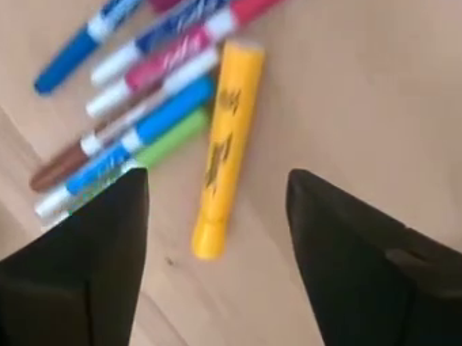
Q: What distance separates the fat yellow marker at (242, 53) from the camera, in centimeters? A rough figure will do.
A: Estimated at 21 cm.
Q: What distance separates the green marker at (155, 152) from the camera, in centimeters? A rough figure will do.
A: Estimated at 24 cm.
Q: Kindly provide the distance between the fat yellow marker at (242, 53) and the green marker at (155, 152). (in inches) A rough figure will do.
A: Somewhere around 3 in.
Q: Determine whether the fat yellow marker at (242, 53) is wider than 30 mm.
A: Nope.
